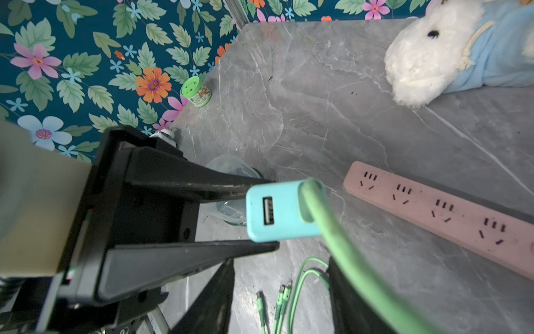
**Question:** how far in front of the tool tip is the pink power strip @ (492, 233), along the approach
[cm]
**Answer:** Approx. 7.9 centimeters.

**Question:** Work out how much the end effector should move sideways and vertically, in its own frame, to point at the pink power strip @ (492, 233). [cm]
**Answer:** Right 22.0 centimeters, down 5.8 centimeters.

